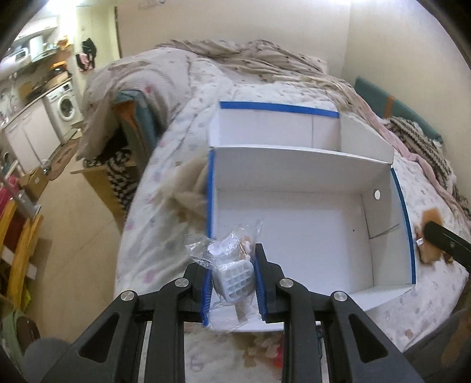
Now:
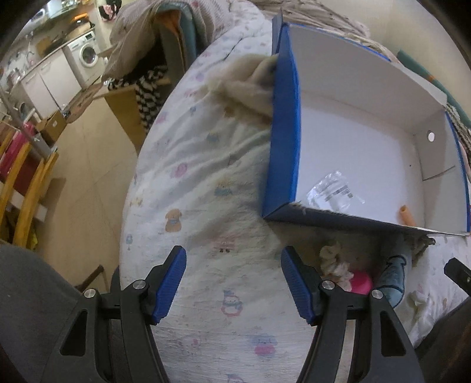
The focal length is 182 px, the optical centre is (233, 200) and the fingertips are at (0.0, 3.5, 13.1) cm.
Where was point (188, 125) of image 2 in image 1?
[150, 235]
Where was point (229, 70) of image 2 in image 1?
[177, 180]
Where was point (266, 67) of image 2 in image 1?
[206, 176]
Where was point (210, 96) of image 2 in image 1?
[165, 202]
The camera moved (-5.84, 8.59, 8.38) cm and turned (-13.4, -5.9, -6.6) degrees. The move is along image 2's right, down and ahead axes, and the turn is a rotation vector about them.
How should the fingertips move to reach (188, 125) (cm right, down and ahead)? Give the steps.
Match in image 1: (150, 235)
Lens distortion: too large to triangulate
Depth by eye ≈ 24.8 cm
Right of the camera ≈ -6.7 cm
Down from the camera ≈ -11.2 cm
From the fingertips = (right, down, depth) − fingertips = (-6.7, -11.2, 24.8) − (0.0, 3.5, 13.1) = (-6.7, -14.7, 11.7) cm
If I closed now, would that point be between the fingertips? no
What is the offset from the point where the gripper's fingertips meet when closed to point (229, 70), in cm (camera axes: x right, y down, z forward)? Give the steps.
Match in image 1: (177, 180)
Lens distortion: too large to triangulate
Depth by eye ≈ 24.0 cm
Right of the camera ≈ -0.7 cm
Down from the camera ≈ -21.1 cm
From the fingertips = (right, down, depth) − fingertips = (-0.7, -21.1, 24.0) − (0.0, 3.5, 13.1) = (-0.7, -24.6, 10.9) cm
If I closed now, would that point be between the fingertips? no
